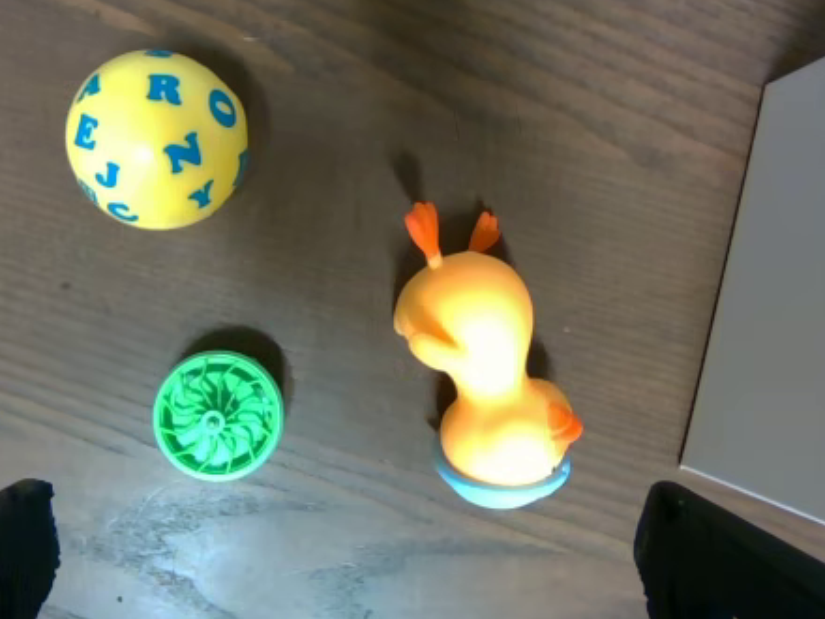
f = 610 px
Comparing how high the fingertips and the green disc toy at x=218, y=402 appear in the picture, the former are lower.
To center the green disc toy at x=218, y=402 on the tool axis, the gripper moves 4.6 cm left and 7.0 cm down.
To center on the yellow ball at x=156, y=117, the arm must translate left.
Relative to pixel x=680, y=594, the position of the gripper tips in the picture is higher.
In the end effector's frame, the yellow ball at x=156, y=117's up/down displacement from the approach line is 3.8 cm up.
